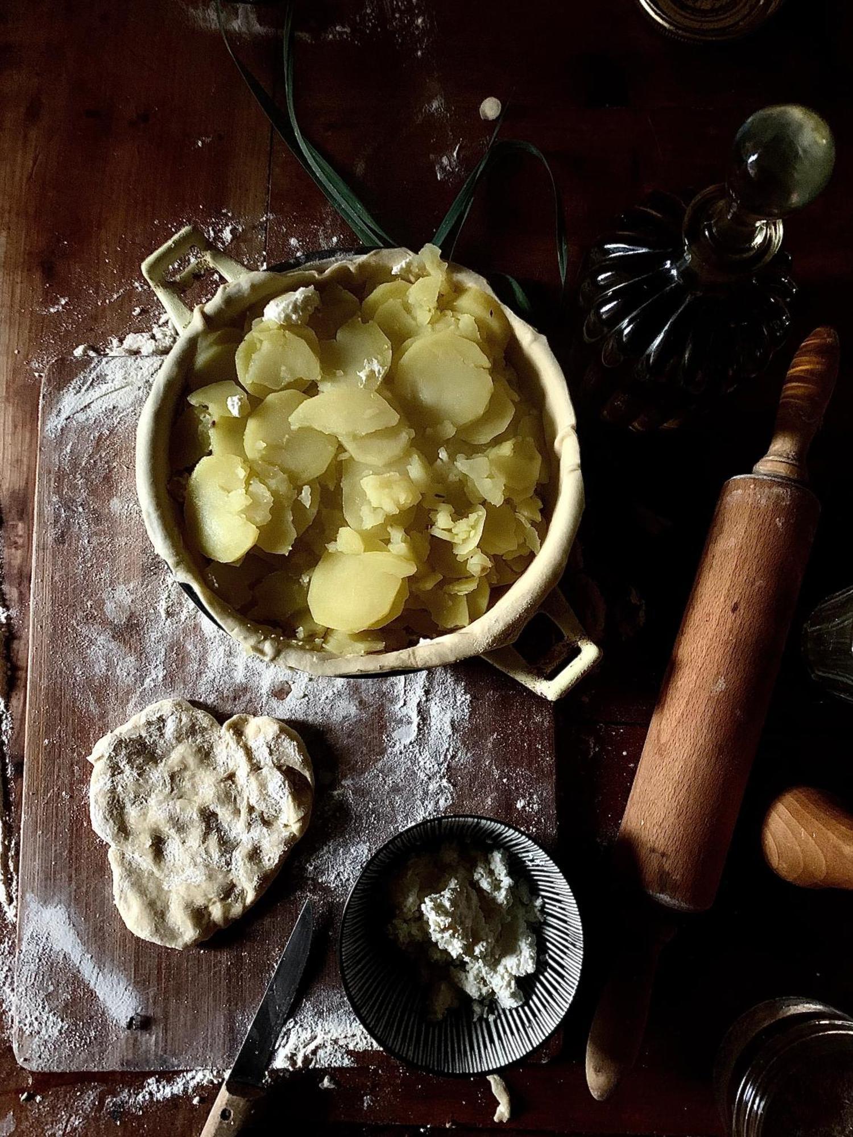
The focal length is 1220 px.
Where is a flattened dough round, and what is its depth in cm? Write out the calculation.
Position in the image: (195, 815)
Edges: (145, 938), (239, 715)
Span in the image = √((239 − 145)² + (938 − 715)²) = 242 px
Physical span ≈ 13.3 cm
Depth = focal length × physical span ÷ span in the image = 1220 × 13.3 ÷ 242 = 67.0 cm
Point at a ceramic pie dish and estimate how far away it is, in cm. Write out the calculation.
Position in the image: (423, 650)
Edges: (143, 272), (597, 657)
Span in the image = √((597 − 143)² + (657 − 272)²) = 595 px
Physical span ≈ 30.3 cm
Depth = focal length × physical span ÷ span in the image = 1220 × 30.3 ÷ 595 = 62.1 cm
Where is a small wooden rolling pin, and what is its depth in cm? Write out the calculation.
Position in the image: (712, 702)
Edges: (598, 1095), (825, 327)
Span in the image = √((825 − 598)² + (1095 − 327)²) = 801 px
Physical span ≈ 42.6 cm
Depth = focal length × physical span ÷ span in the image = 1220 × 42.6 ÷ 801 = 64.9 cm
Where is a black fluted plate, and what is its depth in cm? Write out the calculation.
Position in the image: (405, 991)
Edges: (400, 1059), (528, 837)
Span in the image = √((528 − 400)² + (1059 − 837)²) = 256 px
Physical span ≈ 13.4 cm
Depth = focal length × physical span ÷ span in the image = 1220 × 13.4 ÷ 256 = 63.9 cm
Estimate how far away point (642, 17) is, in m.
0.73
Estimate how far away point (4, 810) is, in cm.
69.8
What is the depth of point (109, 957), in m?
0.68
